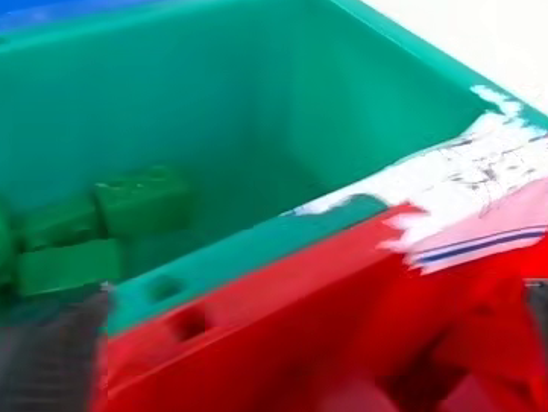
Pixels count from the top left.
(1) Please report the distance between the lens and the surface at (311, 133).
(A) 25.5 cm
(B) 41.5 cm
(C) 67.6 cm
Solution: A
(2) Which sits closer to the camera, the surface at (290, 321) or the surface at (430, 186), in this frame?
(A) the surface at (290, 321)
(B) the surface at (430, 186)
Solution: A
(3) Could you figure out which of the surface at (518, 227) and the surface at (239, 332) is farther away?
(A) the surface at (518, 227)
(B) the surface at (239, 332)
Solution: A
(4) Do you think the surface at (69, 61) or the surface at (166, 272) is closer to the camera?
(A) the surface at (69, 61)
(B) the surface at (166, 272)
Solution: B
